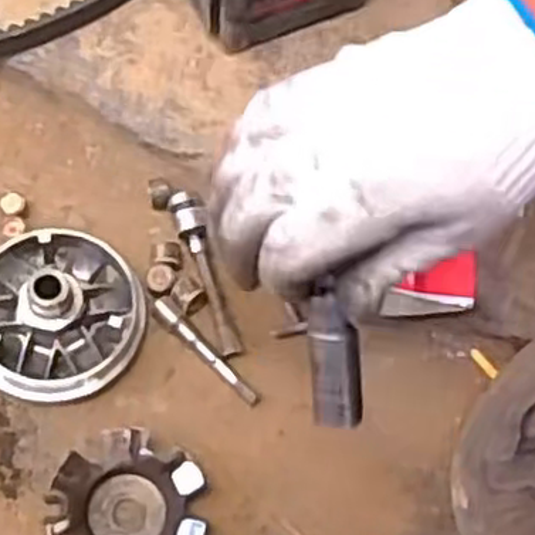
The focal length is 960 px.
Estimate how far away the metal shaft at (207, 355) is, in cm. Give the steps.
Edge pixels: (151, 296), (253, 406)
Real size ≈ 8.6 cm
Size in pixels = √((253 - 151)² + (406 - 296)²) = 150 px
Distance = focal length · real size / size in pixels = 960 · 8.6 / 150 = 55.0 cm
